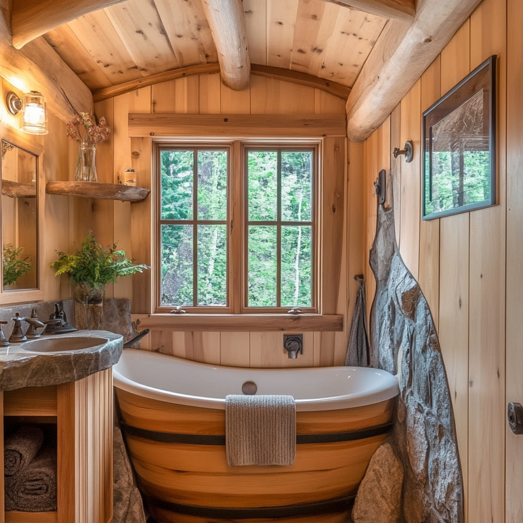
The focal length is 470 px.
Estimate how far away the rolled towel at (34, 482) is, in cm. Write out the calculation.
Edges: (45, 444), (45, 511)
Physical size ~ 21.8 cm
Size in the image = 511 - 444 = 67 px
Depth = focal length * physical size / size in the image = 470 * 21.8 / 67 = 152.9 cm
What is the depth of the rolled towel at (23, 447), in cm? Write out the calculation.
Edges: (3, 464), (43, 431)
Physical size ~ 17.0 cm
Size in the image = sqrt((43 - 3)**2 + (464 - 431)**2) = 52 px
Depth = focal length * physical size / size in the image = 470 * 17.0 / 52 = 153.7 cm
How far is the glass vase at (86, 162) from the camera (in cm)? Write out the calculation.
Edges: (86, 142), (82, 181)
Physical size ~ 22.3 cm
Size in the image = sqrt((86 - 82)**2 + (181 - 142)**2) = 39 px
Depth = focal length * physical size / size in the image = 470 * 22.3 / 39 = 268.7 cm
